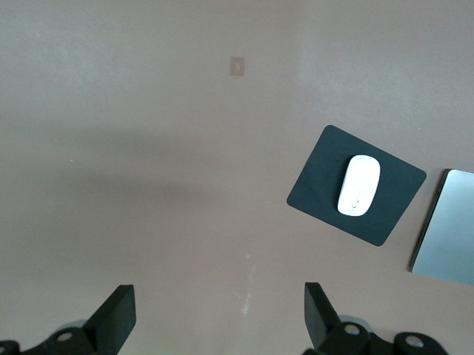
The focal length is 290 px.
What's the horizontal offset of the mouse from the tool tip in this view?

Right: 9 inches

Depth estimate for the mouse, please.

19 inches

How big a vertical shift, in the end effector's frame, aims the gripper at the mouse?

Up: 2 inches

